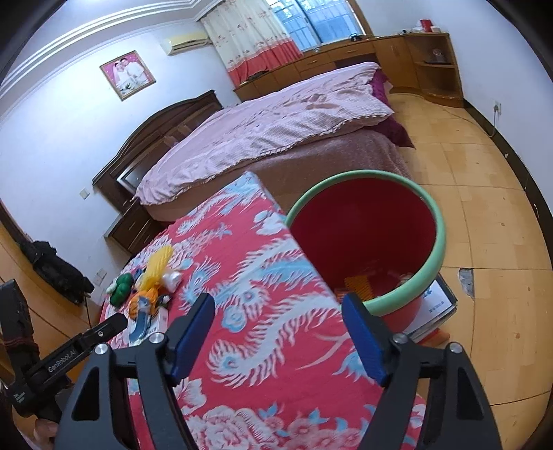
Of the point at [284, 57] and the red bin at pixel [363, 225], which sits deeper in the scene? the point at [284, 57]
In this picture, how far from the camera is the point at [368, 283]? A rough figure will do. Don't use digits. forty-four centimetres
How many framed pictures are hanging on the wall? There is one framed picture on the wall.
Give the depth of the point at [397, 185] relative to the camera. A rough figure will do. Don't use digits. twenty-eight centimetres
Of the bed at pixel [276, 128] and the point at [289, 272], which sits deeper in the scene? the bed at pixel [276, 128]
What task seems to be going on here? Small items from the table seem to be being sorted or put into the round container.
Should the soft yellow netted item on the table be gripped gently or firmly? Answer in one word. Gently
